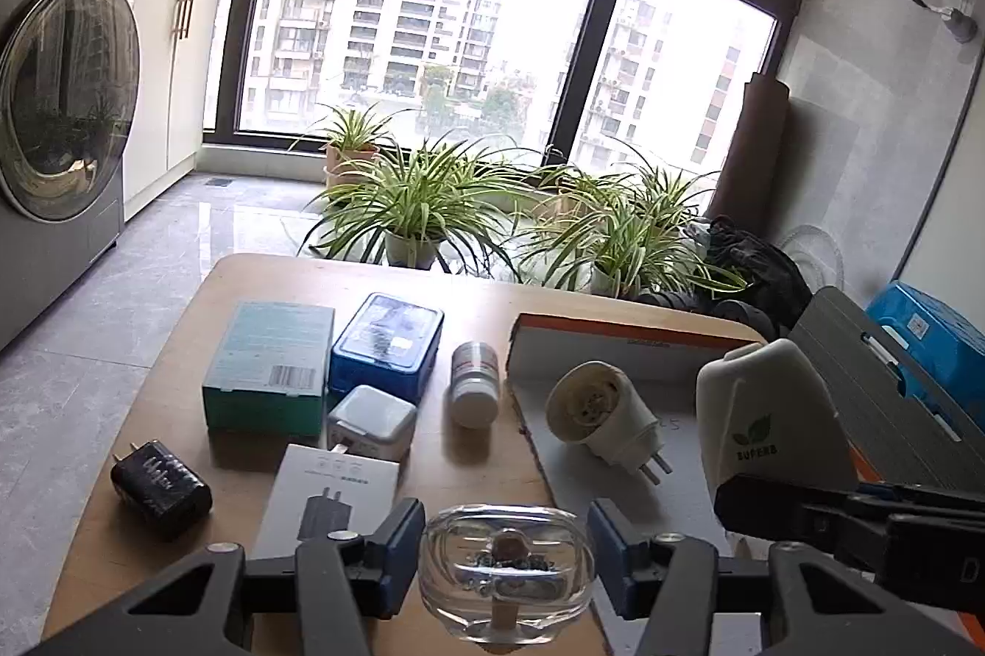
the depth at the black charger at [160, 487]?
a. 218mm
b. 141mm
a
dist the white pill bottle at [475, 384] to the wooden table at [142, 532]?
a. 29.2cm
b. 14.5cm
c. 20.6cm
c
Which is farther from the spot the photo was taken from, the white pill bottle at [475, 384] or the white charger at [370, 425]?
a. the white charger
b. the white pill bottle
b
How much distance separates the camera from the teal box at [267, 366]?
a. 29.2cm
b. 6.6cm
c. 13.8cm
a
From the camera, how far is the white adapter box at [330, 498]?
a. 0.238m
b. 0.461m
a
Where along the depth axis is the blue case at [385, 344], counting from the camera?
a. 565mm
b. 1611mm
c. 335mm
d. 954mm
c
